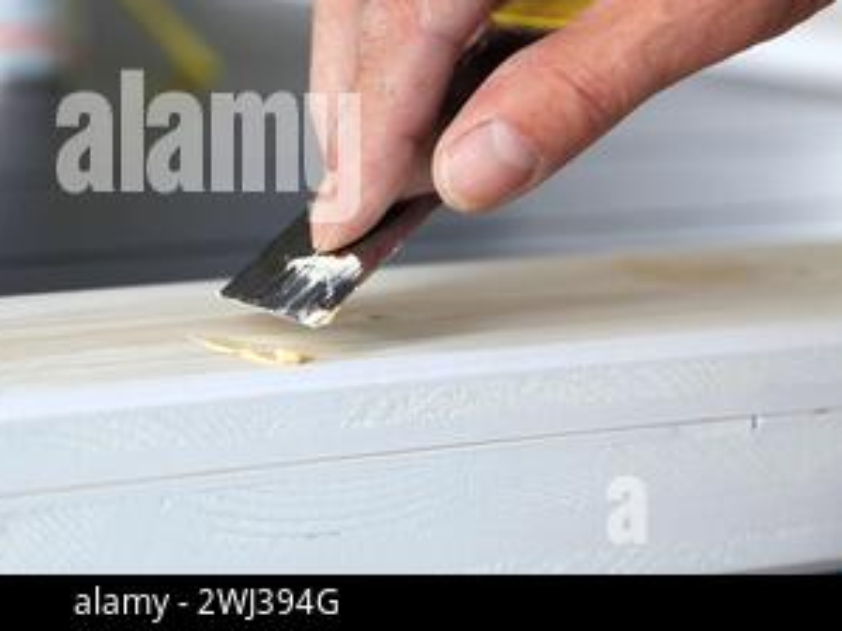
The vector from the putty knife seen at <359, 260> to the metal blade of putty knife seen at <319, 271> has a length of 0.9 cm.
